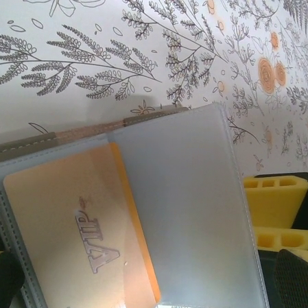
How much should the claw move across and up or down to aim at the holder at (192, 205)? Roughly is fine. 2 centimeters right, then 0 centimeters up.
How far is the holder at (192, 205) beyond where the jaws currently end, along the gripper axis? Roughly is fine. Approximately 3 centimeters.
